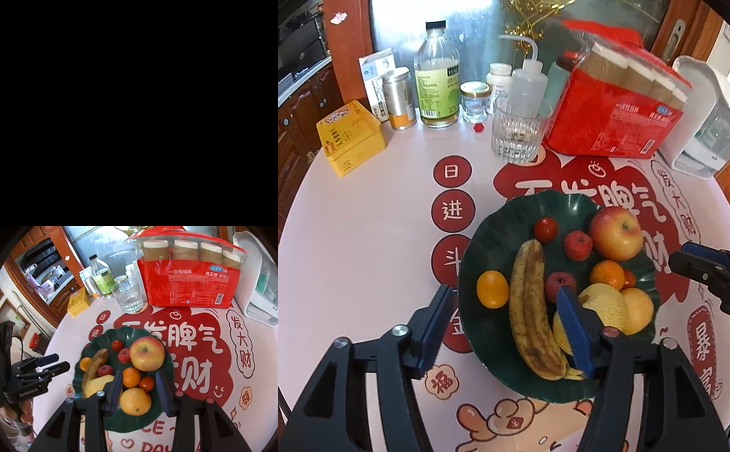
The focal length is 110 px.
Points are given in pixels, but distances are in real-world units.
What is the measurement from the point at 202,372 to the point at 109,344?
0.752 ft

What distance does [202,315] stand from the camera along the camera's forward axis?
0.258 m

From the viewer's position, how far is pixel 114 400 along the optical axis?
0.074 metres

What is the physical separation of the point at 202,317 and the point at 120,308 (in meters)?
0.266

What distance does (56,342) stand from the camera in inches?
14.46

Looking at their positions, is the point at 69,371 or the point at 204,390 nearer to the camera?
the point at 204,390

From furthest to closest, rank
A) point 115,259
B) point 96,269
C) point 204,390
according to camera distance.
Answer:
point 115,259, point 96,269, point 204,390

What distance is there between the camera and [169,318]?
0.279 metres

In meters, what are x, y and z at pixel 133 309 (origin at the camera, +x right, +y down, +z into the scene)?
(-0.018, -0.111, 0.315)

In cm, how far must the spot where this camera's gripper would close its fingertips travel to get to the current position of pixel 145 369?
5.5

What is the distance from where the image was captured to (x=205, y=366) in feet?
0.645

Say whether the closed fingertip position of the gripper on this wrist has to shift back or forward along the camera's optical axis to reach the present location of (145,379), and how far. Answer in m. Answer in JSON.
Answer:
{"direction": "forward", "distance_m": 0.060}

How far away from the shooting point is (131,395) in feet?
0.514

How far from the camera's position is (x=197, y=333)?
0.777 ft

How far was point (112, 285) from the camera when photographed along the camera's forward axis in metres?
0.361

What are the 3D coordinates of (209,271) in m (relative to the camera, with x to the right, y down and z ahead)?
(0.160, -0.170, 0.159)

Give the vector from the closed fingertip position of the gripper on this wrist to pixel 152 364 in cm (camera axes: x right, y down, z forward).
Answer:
(2.2, -0.6, 4.7)

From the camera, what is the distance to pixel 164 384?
0.283ft

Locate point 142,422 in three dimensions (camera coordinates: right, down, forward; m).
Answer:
(0.006, 0.139, 0.155)

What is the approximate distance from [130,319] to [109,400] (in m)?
0.268

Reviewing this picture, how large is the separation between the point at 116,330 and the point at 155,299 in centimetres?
13.9

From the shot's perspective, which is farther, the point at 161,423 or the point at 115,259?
the point at 115,259

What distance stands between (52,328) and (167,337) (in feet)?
4.768

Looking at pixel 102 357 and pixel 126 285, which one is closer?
pixel 102 357

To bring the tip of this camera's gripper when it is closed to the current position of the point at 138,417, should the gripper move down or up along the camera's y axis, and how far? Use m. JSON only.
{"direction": "down", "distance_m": 0.098}

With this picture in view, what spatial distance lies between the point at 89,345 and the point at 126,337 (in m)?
0.105

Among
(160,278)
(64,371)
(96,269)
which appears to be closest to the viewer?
(64,371)
